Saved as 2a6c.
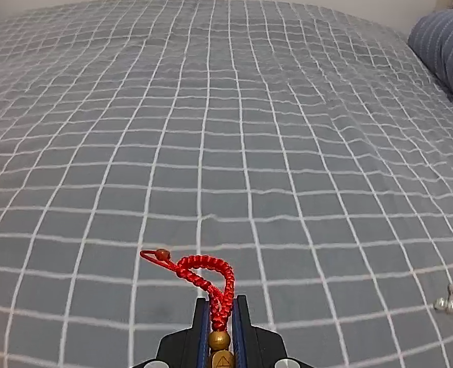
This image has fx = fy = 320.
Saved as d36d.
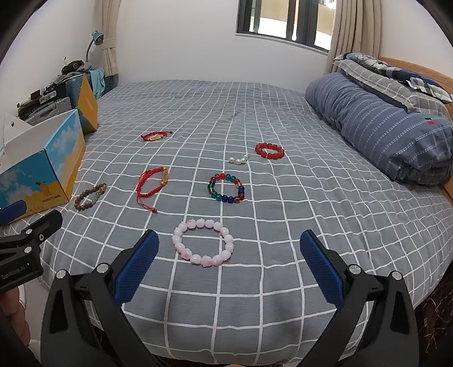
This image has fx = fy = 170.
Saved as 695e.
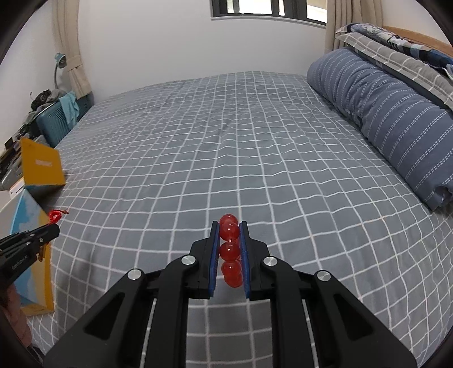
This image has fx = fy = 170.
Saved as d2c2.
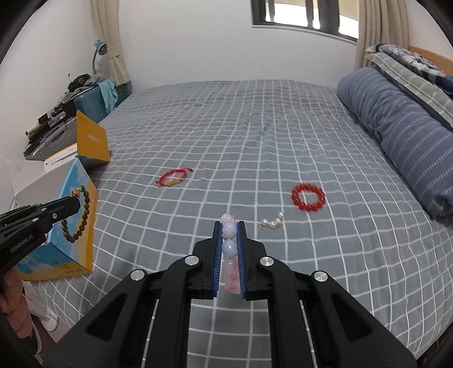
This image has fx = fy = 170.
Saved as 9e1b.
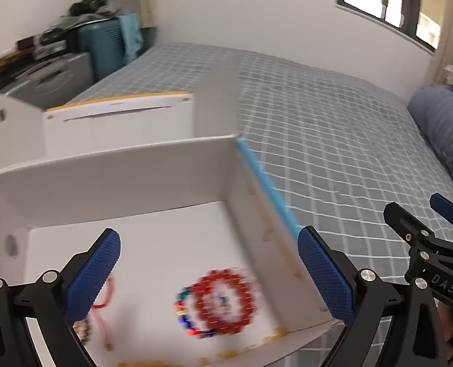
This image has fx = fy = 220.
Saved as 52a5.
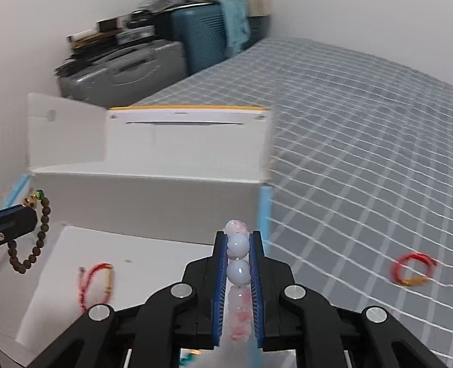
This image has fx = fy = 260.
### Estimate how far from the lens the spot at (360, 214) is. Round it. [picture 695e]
23cm

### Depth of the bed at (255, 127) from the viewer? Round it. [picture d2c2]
59cm

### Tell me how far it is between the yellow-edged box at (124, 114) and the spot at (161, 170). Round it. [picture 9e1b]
24cm

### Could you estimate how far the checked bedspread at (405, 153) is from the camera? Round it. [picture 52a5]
50cm

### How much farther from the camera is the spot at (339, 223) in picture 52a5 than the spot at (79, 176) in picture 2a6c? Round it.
6cm

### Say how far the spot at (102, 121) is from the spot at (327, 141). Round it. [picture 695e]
105cm

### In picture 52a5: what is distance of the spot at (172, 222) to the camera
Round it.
33cm

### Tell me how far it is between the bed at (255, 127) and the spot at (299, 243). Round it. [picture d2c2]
45cm

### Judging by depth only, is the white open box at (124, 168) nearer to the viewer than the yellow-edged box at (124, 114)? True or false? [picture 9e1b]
true

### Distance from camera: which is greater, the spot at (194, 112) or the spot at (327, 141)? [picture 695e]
the spot at (194, 112)

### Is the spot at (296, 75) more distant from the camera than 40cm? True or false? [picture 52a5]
true

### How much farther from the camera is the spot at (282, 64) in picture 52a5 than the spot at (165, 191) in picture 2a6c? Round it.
62cm

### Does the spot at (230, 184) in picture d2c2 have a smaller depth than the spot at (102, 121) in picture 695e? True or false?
true

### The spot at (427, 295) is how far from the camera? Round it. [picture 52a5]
25cm

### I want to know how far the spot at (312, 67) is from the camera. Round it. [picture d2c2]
84cm

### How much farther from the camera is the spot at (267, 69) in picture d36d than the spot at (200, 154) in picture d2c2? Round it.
55cm

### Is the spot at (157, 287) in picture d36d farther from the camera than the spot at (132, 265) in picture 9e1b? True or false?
false

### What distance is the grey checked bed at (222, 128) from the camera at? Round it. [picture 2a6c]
42cm

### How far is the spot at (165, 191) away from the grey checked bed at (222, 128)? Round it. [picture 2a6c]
15cm

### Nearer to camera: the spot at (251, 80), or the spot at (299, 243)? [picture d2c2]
the spot at (299, 243)

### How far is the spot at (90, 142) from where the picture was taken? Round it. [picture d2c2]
35cm

